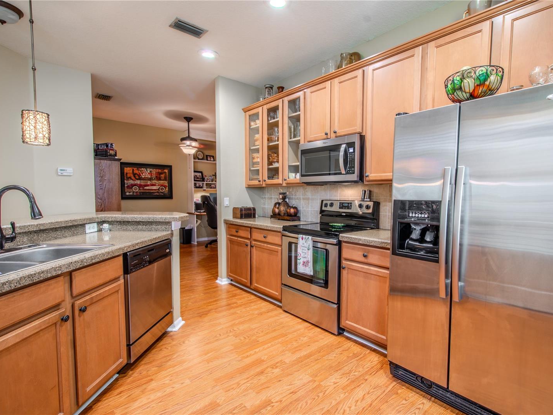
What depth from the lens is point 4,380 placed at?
1110 mm

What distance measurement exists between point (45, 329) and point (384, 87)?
2799 mm

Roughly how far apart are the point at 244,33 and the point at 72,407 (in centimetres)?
313

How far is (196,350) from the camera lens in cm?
217

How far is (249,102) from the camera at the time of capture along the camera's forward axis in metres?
3.97

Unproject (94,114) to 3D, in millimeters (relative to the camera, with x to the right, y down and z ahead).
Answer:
(-3691, -1898, 5498)

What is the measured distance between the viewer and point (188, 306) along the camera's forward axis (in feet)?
9.83

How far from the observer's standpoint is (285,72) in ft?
11.6

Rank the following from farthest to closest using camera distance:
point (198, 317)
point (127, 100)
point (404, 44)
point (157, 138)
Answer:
point (157, 138) > point (127, 100) > point (198, 317) > point (404, 44)

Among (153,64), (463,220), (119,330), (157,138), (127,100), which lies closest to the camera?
(463,220)

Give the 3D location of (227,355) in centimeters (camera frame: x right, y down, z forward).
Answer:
(-39, 117, 210)

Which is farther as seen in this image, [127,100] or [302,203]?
[127,100]

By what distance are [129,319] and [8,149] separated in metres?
2.69

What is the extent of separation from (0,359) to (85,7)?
2627 millimetres

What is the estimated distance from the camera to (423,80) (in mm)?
2064

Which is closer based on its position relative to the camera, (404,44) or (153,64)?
(404,44)

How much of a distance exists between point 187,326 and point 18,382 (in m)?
1.48

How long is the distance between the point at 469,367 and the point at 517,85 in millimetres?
1746

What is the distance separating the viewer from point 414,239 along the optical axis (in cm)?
171

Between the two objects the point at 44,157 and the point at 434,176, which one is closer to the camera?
the point at 434,176

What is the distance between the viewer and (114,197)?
4163 millimetres

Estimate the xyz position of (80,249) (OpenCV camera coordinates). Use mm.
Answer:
(-1295, 277, 1793)

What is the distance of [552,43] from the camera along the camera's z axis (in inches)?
59.5
